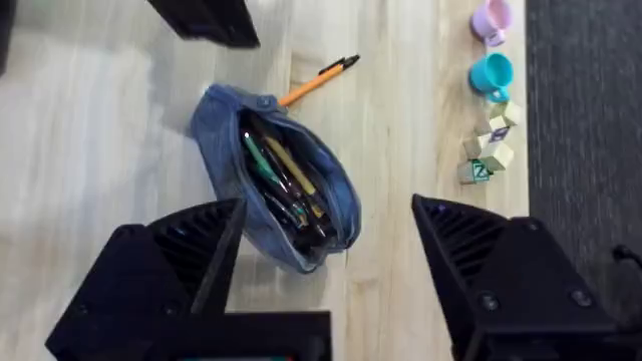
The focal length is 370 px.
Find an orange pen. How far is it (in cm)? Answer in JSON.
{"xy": [344, 63], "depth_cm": 48.8}
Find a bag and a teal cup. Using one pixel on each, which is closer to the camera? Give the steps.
Bag: pixel (226, 100), depth ≈ 36.7 cm
Teal cup: pixel (492, 70), depth ≈ 56.8 cm
Depths: 36.7 < 56.8
Closer to the camera: bag
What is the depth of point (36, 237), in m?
0.357
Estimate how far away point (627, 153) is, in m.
2.103
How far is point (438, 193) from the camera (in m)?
0.528
